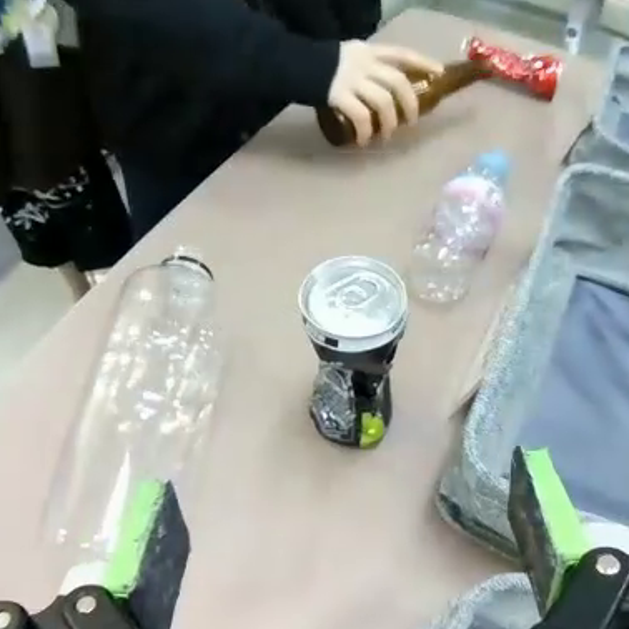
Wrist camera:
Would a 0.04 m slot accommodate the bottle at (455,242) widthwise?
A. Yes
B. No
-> B. No
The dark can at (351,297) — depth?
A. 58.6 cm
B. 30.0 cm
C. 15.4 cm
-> B. 30.0 cm
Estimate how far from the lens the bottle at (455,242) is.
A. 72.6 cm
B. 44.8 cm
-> B. 44.8 cm
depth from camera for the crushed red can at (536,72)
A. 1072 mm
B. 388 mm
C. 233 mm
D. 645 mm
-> D. 645 mm
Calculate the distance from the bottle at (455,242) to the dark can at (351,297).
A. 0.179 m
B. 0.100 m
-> A. 0.179 m
